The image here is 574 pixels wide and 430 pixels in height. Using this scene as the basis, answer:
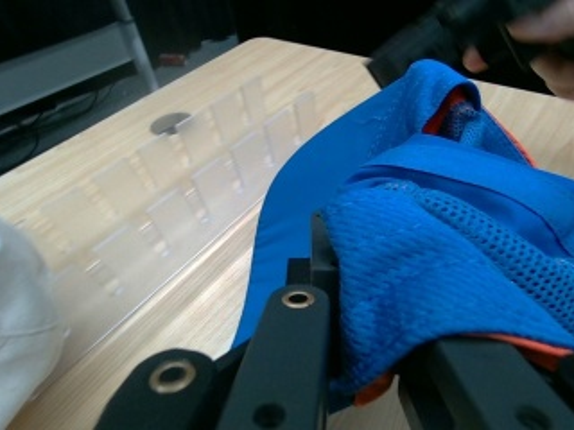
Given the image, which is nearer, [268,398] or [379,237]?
[268,398]

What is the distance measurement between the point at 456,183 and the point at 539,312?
0.061 metres

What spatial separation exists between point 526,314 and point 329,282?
0.038 m

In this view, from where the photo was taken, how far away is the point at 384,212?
0.280 feet

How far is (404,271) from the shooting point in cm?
7.5

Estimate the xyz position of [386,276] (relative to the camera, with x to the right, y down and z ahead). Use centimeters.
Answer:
(2.0, 1.2, 7.7)

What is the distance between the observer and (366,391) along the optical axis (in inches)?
2.92

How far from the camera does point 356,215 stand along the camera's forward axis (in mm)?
88

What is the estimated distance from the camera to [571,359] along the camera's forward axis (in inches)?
2.24

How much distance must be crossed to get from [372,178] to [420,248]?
4.3cm

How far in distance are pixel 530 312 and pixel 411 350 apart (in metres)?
0.022

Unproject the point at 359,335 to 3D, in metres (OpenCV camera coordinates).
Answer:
(0.014, 0.023, 0.073)

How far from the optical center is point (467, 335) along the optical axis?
62 millimetres

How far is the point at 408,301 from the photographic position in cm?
7.0

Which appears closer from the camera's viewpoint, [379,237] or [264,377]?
[264,377]

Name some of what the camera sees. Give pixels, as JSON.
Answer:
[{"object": "blue fabric", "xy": [483, 215]}]

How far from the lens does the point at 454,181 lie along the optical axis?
0.382 ft
